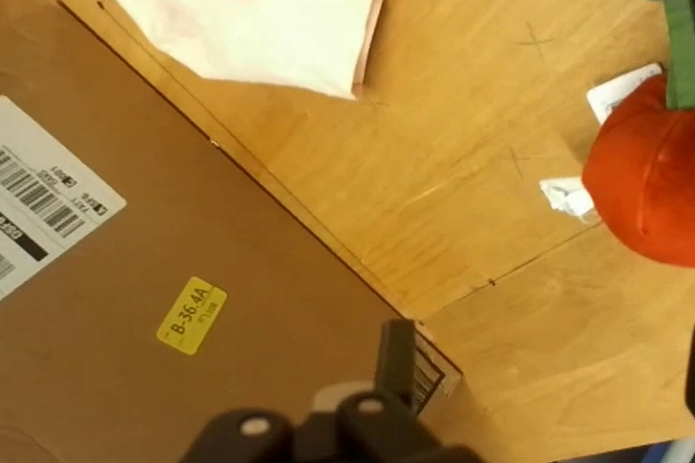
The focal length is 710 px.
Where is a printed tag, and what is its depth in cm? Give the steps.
Position in the image: (200, 302)
Edges: (173, 346), (210, 284)
Size in the image = sqrt((210 - 173)^2 + (346 - 284)^2) = 72 px
True size ≈ 4.6 cm
Distance = focal length * true size / size in the image = 710 * 4.6 / 72 = 45.4 cm
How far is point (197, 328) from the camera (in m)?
0.441
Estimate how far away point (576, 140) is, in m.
0.349
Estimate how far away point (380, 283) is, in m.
0.511
